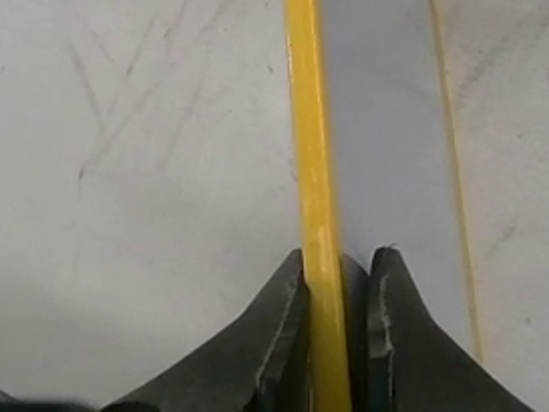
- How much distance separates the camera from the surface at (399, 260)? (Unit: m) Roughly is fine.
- 0.14 m
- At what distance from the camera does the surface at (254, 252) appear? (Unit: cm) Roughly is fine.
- 37 cm
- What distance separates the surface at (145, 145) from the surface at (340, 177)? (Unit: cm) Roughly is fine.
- 29 cm
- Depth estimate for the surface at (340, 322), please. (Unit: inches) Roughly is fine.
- 5 in
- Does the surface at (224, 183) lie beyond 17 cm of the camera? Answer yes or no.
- Yes
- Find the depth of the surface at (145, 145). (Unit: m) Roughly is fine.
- 0.41 m
